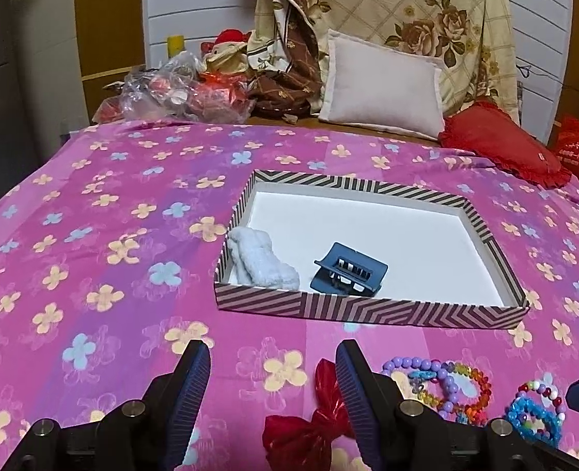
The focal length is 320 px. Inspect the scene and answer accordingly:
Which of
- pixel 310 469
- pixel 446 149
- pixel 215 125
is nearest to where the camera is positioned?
pixel 310 469

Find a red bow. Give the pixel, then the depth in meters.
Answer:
(307,436), 0.182 meters

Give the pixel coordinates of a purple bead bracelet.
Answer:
(410, 366)

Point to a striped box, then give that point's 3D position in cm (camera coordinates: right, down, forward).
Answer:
(372, 309), at (7.4, 6.5, 27.2)

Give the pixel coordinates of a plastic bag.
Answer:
(181, 91)

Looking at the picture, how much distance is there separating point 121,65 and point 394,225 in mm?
1258

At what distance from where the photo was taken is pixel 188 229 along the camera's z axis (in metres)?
0.379

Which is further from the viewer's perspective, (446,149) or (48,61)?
(48,61)

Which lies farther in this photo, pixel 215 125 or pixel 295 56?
pixel 295 56

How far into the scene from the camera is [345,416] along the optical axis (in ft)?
0.642

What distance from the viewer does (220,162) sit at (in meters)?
0.561

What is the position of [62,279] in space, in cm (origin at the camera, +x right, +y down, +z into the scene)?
(-26.9, 4.7, 30.6)

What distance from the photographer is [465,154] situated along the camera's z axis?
0.704 metres

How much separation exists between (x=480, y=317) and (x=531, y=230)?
12.94 inches

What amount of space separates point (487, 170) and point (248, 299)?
0.687 m

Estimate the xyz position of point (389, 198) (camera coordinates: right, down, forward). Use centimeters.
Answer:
(14.8, -5.6, 45.5)

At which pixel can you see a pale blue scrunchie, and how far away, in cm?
(261, 256), 29.1 cm

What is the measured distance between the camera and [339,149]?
63.4 centimetres

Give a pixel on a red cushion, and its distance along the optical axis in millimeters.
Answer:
(501,142), 721 millimeters

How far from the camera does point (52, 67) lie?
1.049 metres

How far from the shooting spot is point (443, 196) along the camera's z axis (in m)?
0.444

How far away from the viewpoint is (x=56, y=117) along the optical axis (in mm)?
1206

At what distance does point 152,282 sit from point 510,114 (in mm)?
1238
